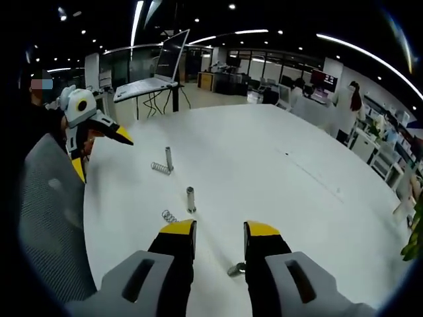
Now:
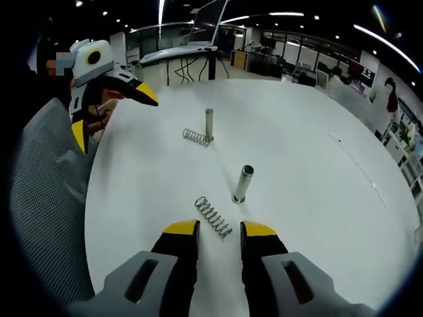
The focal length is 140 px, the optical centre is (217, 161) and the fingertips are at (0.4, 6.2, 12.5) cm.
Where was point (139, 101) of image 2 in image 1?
[119, 141]
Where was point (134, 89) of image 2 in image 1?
[114, 132]
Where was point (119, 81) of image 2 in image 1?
[102, 125]
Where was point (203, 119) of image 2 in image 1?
[164, 154]
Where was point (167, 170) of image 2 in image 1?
[142, 194]
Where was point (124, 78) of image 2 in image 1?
[106, 123]
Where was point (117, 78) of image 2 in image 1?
[101, 122]
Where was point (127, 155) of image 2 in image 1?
[112, 184]
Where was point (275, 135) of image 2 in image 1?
[224, 160]
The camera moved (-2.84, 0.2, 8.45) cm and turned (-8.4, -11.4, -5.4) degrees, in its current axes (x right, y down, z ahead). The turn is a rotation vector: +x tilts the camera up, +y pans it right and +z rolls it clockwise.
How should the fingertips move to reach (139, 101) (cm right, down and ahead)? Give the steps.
Match in image 1: (119, 141)
Lens distortion: too large to triangulate
Depth ≈ 18.1 cm
Right of the camera ≈ -12.1 cm
Down from the camera ≈ -9.4 cm
Offset = (right, down, depth) - fingertips = (-12.1, -9.4, 18.1) - (0.4, 6.2, 12.5) = (-12.5, -15.6, 5.6) cm
Between the fingers? no
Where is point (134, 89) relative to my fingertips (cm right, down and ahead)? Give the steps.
Match in image 1: (114, 132)
Lens distortion: too large to triangulate
Depth ≈ 16.5 cm
Right of the camera ≈ -12.6 cm
Down from the camera ≈ -10.9 cm
Offset = (right, down, depth) - fingertips = (-12.6, -10.9, 16.5) - (0.4, 6.2, 12.5) = (-13.0, -17.1, 4.0) cm
Between the fingers? no
